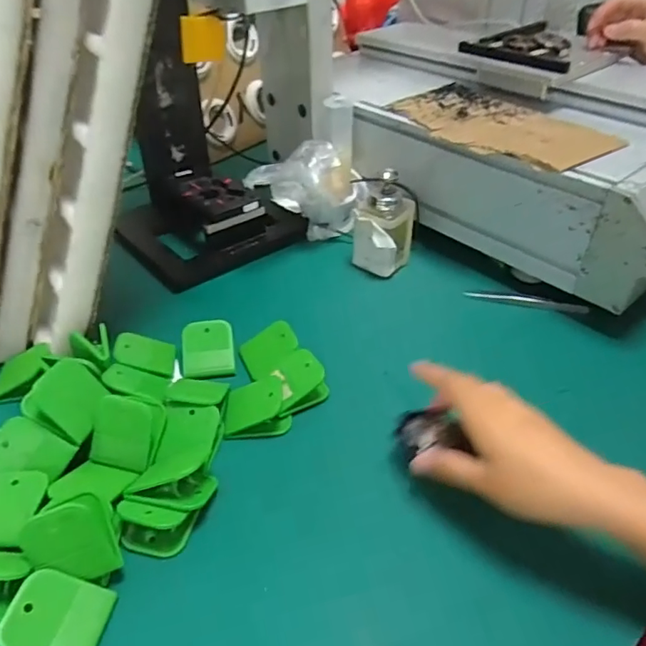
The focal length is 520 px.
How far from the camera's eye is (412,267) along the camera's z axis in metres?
0.654

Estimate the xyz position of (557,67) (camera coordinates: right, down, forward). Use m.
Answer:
(0.258, -0.282, 0.577)

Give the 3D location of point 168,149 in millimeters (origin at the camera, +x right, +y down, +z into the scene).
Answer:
(-192, -216, 652)

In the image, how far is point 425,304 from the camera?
0.662m

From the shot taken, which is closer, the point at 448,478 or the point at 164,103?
the point at 448,478

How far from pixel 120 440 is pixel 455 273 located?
422 millimetres

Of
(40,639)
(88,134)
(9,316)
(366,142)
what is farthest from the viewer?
(366,142)

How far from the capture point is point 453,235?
0.630 metres

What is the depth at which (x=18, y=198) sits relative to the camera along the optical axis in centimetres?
42.8

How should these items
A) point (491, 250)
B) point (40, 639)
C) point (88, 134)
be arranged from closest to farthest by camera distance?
point (40, 639)
point (88, 134)
point (491, 250)

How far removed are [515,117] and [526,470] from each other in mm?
424

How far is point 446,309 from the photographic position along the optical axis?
65.7cm

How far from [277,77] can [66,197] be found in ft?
1.169

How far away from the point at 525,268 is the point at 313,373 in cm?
27.3

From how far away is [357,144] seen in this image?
67.9 centimetres

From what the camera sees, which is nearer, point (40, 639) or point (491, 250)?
point (40, 639)

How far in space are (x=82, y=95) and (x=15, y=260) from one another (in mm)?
153

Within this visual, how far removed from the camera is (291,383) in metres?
0.458

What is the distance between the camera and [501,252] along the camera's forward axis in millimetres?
585

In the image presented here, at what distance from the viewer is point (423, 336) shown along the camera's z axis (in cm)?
67.8

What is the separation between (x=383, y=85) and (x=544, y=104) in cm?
20.9

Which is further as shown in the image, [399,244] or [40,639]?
[399,244]

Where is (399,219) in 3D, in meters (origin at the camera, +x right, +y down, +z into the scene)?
(0.085, -0.115, 0.580)
